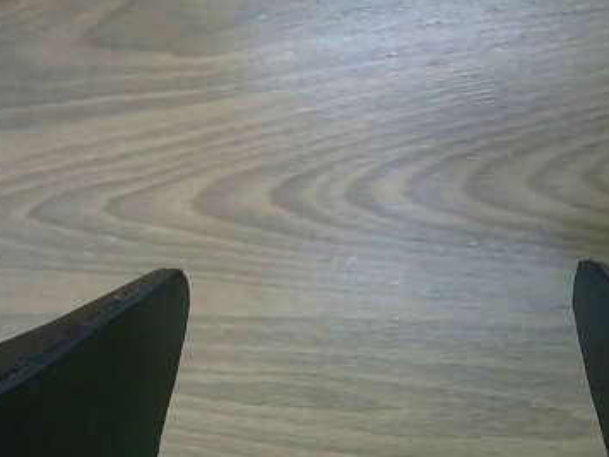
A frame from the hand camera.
Q1. i need the depth for the surface at (579,113)
Use cm. Number only.
A1. 17.5

Q2. Depth to the surface at (596,149), please. Use cm. Number only.
A2. 17.5

Q3. Camera distance of the surface at (295,293) (cm)? Number only.
A3. 24.1

Q4. Depth-wise, which is further back, the surface at (305,28) or the surface at (17,149)?
A4. surface at (17,149)

Q5. How far back from the lens is the surface at (555,302) (cm)? Number only.
A5. 19.2

Q6. Quick sanity check: the surface at (41,250) more than 50 centimeters out from the camera?
A6. No.

Q7. Estimate, in the real 3D scene, the distance from the surface at (579,113) to the surface at (41,250). Use cm. Number only.
A7. 23.0

